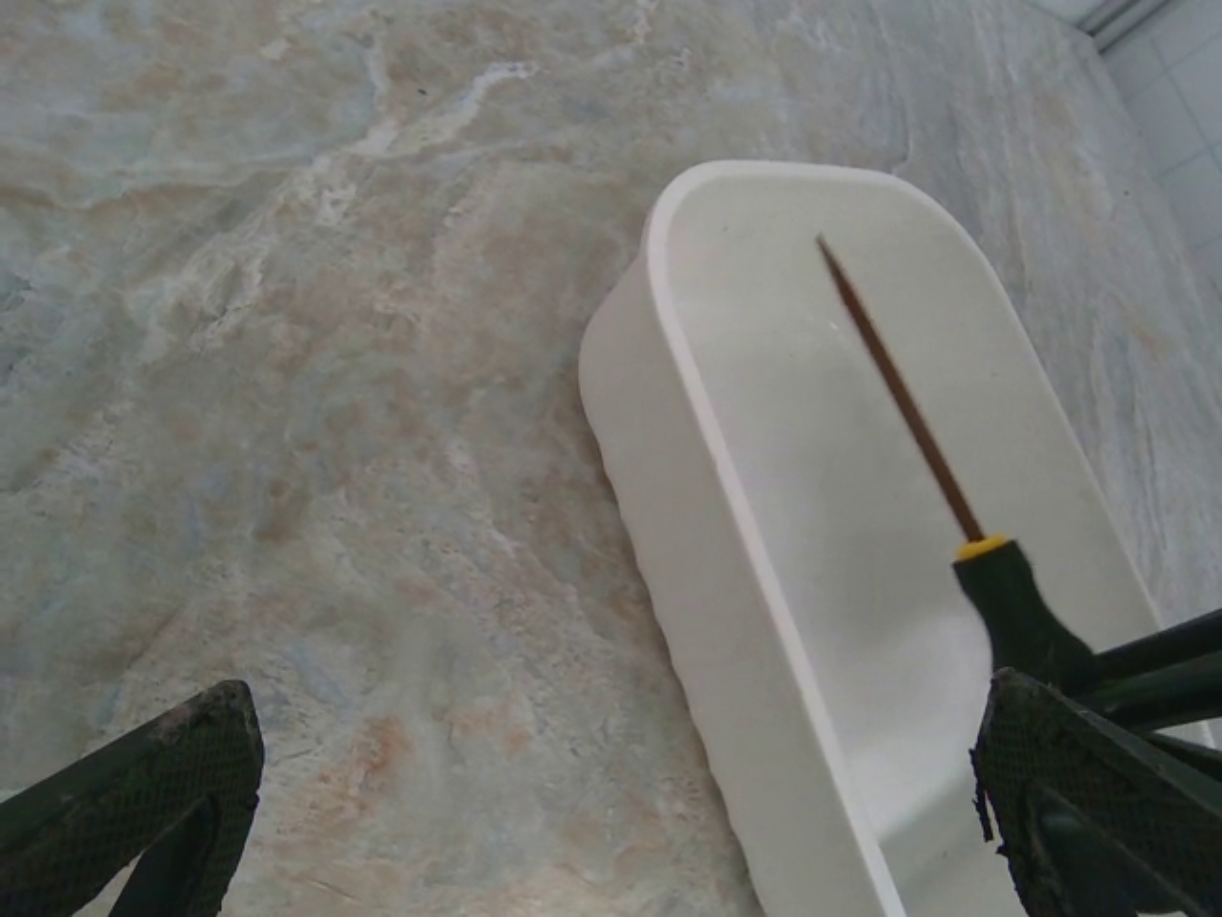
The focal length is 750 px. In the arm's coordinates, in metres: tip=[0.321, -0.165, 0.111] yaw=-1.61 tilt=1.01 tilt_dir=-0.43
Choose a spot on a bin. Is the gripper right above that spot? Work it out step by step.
Bin: pixel (650, 440)
Spot straight below the gripper: (391, 754)
Error right in the picture: about 0.049 m
Error up in the picture: about 0.077 m
Picture right, in the arm's axes = (cos(yaw), sin(yaw)) = (cos(-1.61), sin(-1.61)) = (-0.039, -0.999)
Picture up, in the arm's axes = (-sin(yaw), cos(yaw)) = (0.999, -0.039)
Move = error right * picture right + error up * picture up = 0.049 * (-0.039, -0.999) + 0.077 * (0.999, -0.039) = (0.075, -0.052) m
Goal = tip + move = (0.321, -0.165) + (0.075, -0.052) = (0.396, -0.217) m
Length of the move = sqrt(0.075^2 + (-0.052)^2) = 0.091 m
Lined up (within 0.02 m)? 0.091 >= 0.02, so no
